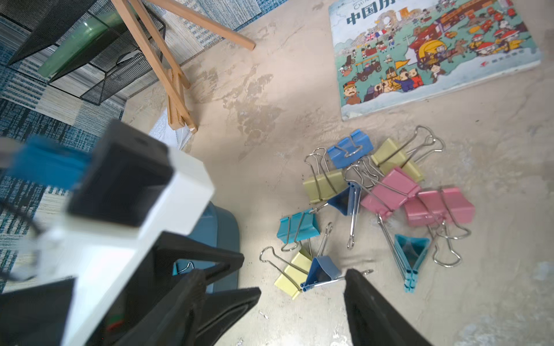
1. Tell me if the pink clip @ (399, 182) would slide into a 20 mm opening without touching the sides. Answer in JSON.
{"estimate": false}
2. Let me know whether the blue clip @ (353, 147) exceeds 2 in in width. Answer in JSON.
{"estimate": false}
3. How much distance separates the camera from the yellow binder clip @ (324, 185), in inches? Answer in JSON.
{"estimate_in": 9.9}
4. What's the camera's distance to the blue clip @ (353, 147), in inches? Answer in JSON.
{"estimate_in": 9.7}
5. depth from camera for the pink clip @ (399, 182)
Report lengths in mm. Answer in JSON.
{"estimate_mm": 201}
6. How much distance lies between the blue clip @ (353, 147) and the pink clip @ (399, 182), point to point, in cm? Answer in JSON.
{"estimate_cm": 6.7}
